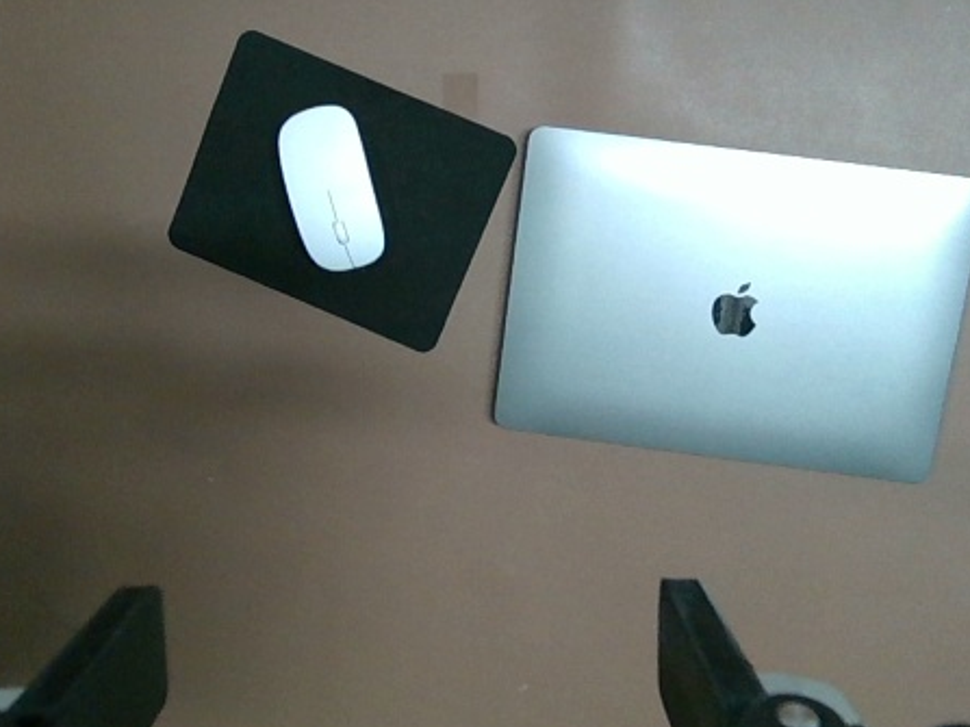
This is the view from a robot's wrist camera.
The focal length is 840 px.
**Looking at the image, how far left or right of the fingertips is the silver-grey laptop?
(A) right by 186mm (B) left by 186mm**
(A)

**Up or down from the gripper's aim in the wrist cam: how far to the silver-grey laptop? [mm]**
up by 12mm

**Is the silver-grey laptop beyond where the jaws end up after a 580mm advance along their pointing direction?
(A) Yes (B) No**
(B)

